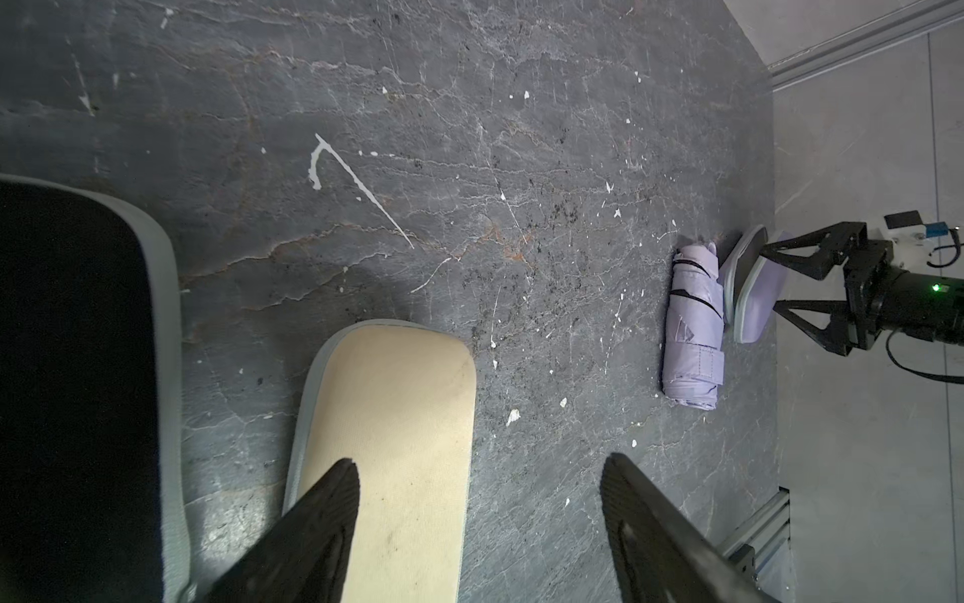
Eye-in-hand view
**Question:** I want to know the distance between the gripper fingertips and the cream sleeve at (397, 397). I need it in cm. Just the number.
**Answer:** 5.4

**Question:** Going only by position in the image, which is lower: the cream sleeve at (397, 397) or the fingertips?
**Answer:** the fingertips

